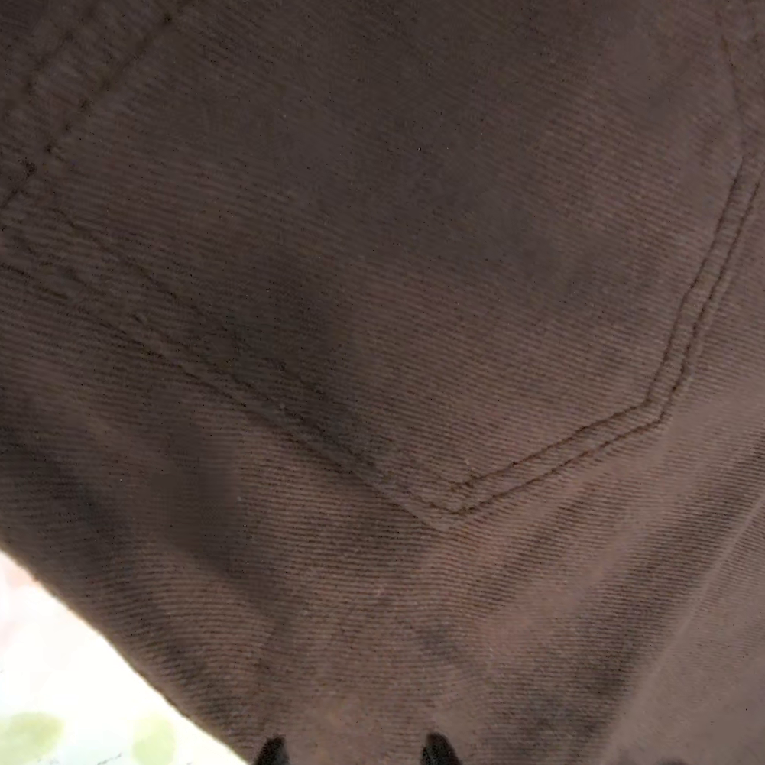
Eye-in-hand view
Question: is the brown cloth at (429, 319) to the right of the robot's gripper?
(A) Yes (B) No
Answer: (A) Yes

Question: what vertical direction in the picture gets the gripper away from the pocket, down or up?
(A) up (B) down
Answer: (B) down

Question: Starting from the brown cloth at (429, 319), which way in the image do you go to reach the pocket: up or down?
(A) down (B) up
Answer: (B) up

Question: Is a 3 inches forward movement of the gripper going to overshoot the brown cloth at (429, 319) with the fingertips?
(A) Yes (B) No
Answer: (A) Yes

